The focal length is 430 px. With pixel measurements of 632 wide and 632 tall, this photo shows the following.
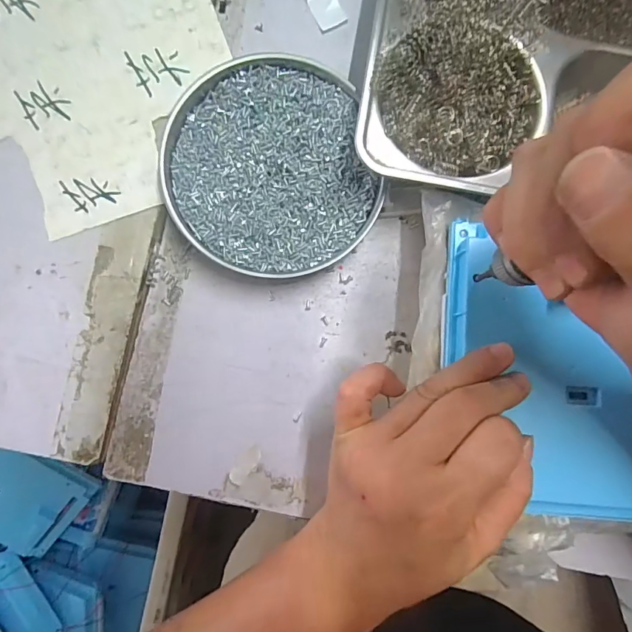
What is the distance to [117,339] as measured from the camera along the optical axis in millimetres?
270

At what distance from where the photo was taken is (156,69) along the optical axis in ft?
0.917

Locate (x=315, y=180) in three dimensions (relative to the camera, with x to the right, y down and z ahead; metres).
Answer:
(0.000, -0.088, 0.281)

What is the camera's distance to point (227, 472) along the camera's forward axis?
0.276 m

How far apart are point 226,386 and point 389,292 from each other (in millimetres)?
124

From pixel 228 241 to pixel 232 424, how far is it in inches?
4.59

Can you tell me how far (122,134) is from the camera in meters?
0.276

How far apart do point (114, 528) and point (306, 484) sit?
0.492 meters

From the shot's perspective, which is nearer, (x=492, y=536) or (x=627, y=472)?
(x=492, y=536)

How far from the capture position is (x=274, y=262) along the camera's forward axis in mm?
275

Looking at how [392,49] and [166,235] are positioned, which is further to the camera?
[166,235]

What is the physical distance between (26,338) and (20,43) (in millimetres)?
190

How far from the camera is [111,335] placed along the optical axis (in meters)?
0.270

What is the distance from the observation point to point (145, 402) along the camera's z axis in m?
0.278

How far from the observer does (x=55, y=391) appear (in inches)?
10.49

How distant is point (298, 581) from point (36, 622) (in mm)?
544

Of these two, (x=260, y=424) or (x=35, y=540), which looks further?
(x=35, y=540)

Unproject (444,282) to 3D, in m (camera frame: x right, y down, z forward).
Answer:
(0.077, -0.020, 0.257)

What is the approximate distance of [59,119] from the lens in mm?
277

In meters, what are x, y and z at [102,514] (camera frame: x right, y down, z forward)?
(-0.296, 0.275, 0.600)

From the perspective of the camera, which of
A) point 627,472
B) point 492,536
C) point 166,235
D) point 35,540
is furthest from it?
point 35,540

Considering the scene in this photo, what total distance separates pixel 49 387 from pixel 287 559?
0.176 metres

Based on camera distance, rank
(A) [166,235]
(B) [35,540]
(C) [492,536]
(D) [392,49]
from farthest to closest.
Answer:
(B) [35,540]
(A) [166,235]
(D) [392,49]
(C) [492,536]
